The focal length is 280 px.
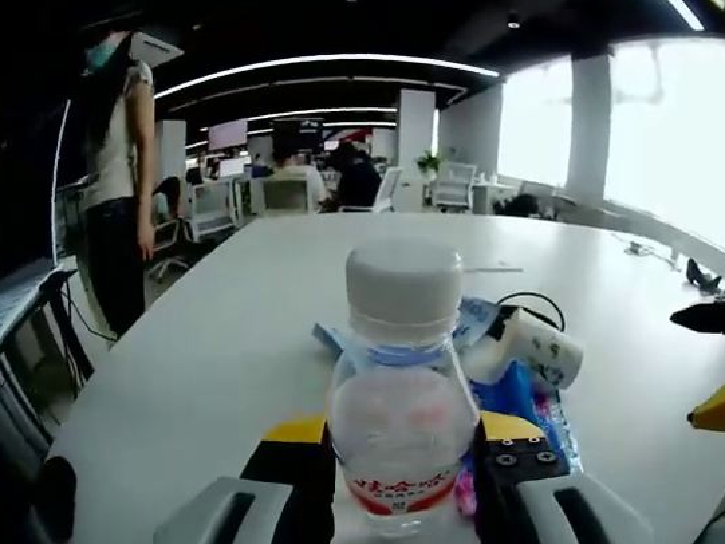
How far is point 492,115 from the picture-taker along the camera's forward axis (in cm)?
386.4

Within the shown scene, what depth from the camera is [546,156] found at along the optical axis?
2.822 meters

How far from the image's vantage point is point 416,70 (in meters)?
4.214

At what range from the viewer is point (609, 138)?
1730mm

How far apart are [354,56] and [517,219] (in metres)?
3.829

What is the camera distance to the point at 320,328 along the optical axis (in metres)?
0.298

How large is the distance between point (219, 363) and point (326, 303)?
0.182m

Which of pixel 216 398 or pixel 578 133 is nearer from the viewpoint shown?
pixel 216 398

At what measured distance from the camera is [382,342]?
0.072 m

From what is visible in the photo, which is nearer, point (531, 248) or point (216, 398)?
point (216, 398)

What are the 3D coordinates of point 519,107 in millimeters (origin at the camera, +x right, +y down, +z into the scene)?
(2185, -2488, 3197)

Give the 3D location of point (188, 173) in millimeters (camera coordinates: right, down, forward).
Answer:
(-1731, -992, 2299)

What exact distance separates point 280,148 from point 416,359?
3392 mm

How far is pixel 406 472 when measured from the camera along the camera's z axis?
0.073 meters

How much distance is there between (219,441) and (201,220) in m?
2.675

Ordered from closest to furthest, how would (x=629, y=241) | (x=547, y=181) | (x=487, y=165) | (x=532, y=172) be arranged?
(x=629, y=241) → (x=547, y=181) → (x=532, y=172) → (x=487, y=165)

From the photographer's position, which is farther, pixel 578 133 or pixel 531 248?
pixel 578 133

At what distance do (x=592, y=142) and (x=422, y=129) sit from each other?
3.804m

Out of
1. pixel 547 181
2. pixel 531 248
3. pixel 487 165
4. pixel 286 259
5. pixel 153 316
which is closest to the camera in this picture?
pixel 153 316

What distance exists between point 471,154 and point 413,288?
5464 millimetres

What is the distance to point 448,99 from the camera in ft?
17.579

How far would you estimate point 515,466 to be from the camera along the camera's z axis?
5.6cm

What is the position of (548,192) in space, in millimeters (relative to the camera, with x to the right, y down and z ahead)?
(1835, -853, 2338)
